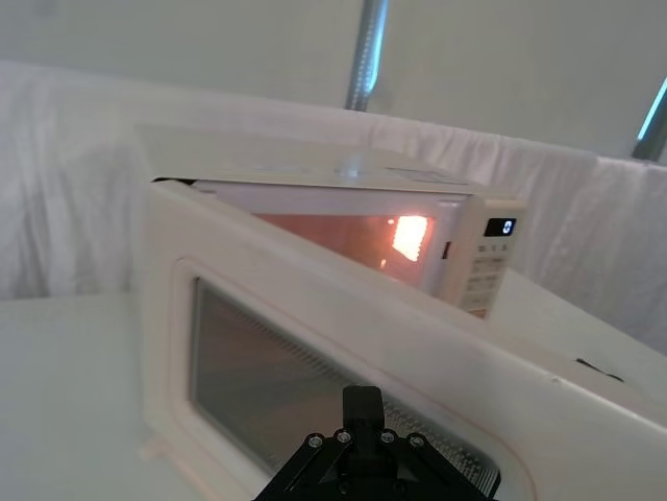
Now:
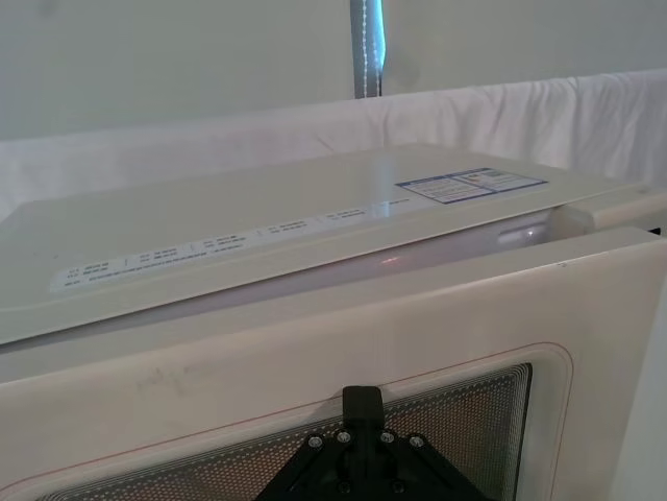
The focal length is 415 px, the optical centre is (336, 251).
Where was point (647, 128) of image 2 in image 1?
[541, 184]
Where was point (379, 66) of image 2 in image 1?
[368, 89]
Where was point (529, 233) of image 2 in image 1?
[454, 205]
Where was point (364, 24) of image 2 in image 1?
[364, 56]
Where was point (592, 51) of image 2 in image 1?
[519, 121]
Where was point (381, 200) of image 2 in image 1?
[379, 172]
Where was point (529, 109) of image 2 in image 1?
[468, 149]
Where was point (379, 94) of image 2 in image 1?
[365, 110]
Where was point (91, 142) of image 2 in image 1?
[169, 90]
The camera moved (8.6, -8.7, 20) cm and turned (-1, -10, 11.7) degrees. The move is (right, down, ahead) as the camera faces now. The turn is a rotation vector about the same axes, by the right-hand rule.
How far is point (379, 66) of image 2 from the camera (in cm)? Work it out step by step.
Match in image 1: (368, 89)
Lens distortion: small
Without the rotation = (368, 89) rotated by (1, 10, -11.7) degrees = (407, 66)
Parallax in x = 407 - 379 = 28 px
Pixels from centre = 407 - 336 = 71 px
Depth = (focal length × move right - pixels from centre × move ahead) / parallax = (415 × 8.6 - 71 × 20) / 28 = (3569 - 1420) / 28 = 2149 / 28 = 76.8 cm
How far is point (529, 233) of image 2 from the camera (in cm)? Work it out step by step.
Match in image 1: (454, 205)
Lens distortion: small
Without the rotation = (454, 205) rotated by (1, 10, -11.7) degrees = (523, 162)
Parallax in y = 162 - 233 = -71 px
Pixels from centre = 162 - 251 = -89 px
Depth = (focal length × move down - pixels from centre × move ahead) / parallax = (415 × (-8.7) - (-89) × 20) / (-71) = (-3610.5 - (-1780)) / (-71) = -1830.5 / (-71) = 25.8 cm
